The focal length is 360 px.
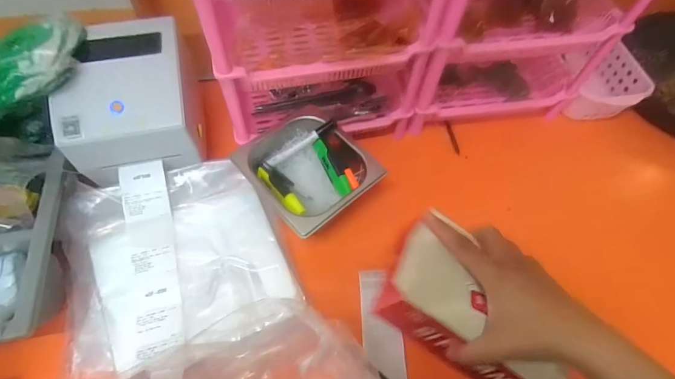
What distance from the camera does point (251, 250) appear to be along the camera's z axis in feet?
1.72

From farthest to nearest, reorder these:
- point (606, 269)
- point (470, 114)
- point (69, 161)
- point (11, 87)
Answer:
point (606, 269)
point (470, 114)
point (69, 161)
point (11, 87)

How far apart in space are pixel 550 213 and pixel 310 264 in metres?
0.93

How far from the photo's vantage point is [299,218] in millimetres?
481

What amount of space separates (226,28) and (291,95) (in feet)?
0.57

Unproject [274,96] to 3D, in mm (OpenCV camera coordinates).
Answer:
(-119, -176, 683)

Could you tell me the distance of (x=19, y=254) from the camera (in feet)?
1.51

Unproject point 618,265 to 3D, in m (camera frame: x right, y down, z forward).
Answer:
(0.802, 0.218, 1.043)

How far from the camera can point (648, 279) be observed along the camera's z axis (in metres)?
0.97

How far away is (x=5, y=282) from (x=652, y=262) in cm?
135.3

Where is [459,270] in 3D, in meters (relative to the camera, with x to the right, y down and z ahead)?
(0.111, 0.074, 0.329)

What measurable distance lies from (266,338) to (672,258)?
1.04m

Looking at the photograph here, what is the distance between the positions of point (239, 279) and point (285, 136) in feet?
0.74

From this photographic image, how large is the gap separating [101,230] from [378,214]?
0.43 meters

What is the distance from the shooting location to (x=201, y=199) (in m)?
0.56

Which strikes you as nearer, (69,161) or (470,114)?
(69,161)

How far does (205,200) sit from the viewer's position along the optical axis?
558mm

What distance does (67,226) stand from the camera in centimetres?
52.8

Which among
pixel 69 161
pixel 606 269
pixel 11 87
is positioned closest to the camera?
pixel 11 87

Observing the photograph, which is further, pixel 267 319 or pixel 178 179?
pixel 178 179

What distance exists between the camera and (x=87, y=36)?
0.52 meters

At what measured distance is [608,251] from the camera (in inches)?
41.66
